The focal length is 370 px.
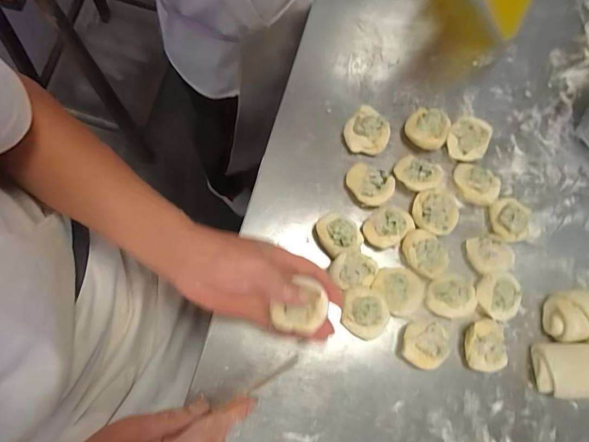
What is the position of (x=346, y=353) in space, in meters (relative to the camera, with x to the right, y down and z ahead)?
(0.060, 0.155, 0.419)

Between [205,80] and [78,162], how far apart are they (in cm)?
37.2

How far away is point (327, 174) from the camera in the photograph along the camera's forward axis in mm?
476

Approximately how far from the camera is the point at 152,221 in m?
0.321

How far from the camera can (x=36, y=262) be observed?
0.295 meters

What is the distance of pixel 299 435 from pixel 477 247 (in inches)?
11.84

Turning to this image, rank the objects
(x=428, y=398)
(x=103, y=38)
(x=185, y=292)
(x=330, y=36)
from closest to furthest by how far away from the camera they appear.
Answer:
(x=185, y=292)
(x=428, y=398)
(x=330, y=36)
(x=103, y=38)

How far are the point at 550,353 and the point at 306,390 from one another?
0.274 meters

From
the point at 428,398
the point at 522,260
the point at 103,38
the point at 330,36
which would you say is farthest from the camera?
the point at 103,38

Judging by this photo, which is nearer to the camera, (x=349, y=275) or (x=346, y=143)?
(x=349, y=275)

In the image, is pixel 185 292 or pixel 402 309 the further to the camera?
pixel 402 309

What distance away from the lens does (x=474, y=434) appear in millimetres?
403

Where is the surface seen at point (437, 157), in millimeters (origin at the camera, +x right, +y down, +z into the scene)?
(185, -81, 496)

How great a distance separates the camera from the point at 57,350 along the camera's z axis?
30.5 cm

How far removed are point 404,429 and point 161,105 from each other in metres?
1.376

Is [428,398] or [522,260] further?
[522,260]

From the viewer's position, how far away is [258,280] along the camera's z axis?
0.308m

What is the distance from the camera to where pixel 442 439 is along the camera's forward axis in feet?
1.307

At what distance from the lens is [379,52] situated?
0.532 meters

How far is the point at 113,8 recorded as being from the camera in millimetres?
1429

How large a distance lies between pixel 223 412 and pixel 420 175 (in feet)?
1.132

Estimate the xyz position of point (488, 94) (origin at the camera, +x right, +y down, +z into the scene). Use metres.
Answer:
(0.262, -0.169, 0.530)

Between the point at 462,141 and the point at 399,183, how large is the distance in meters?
0.092
